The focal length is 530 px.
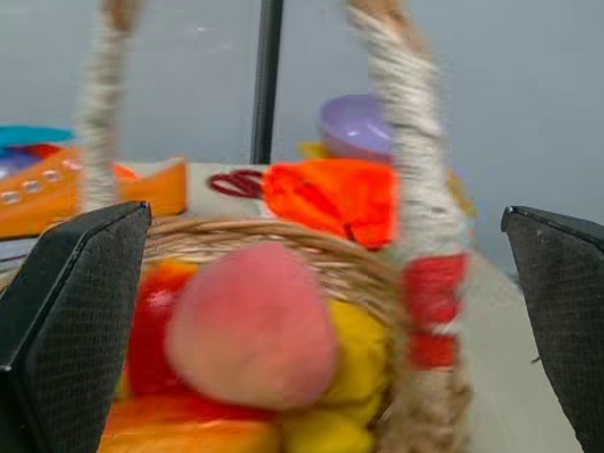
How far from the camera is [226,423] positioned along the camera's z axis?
8.29 inches

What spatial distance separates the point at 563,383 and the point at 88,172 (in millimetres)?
217

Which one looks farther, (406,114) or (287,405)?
(287,405)

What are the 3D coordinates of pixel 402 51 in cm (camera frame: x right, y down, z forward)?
(2.8, -4.9, 14.3)

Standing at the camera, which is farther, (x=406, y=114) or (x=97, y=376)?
(x=406, y=114)

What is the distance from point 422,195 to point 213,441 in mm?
127

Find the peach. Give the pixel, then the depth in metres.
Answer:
(252, 327), 0.202 metres

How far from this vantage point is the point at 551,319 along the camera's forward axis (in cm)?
8.8

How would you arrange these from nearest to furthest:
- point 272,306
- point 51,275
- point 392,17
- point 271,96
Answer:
point 51,275, point 392,17, point 272,306, point 271,96

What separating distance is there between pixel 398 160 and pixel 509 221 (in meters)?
0.051

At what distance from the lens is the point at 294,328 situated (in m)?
0.203

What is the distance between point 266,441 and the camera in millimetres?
215

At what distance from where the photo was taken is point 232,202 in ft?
1.773

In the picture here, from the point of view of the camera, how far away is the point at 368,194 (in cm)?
50.4

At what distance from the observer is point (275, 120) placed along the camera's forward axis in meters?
0.925

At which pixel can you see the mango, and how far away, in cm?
(173, 452), 19.8 cm

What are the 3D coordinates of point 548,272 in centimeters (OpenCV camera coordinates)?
(4.1, 0.8, 8.9)

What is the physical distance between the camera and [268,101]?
2.880 feet
